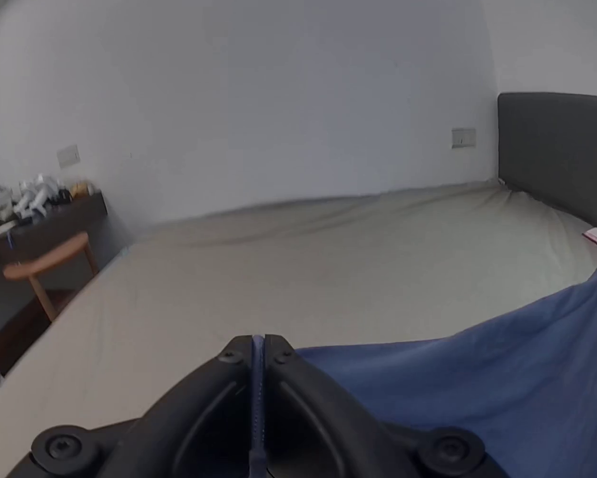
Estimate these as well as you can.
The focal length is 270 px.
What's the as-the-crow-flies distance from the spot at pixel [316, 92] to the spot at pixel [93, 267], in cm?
134.6 cm
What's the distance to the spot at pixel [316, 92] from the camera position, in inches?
44.1 in
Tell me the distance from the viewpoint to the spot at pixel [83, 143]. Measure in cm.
108.8 cm
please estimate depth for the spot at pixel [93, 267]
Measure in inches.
40.6 in
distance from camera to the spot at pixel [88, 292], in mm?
733 mm
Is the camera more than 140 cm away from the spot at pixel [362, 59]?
No
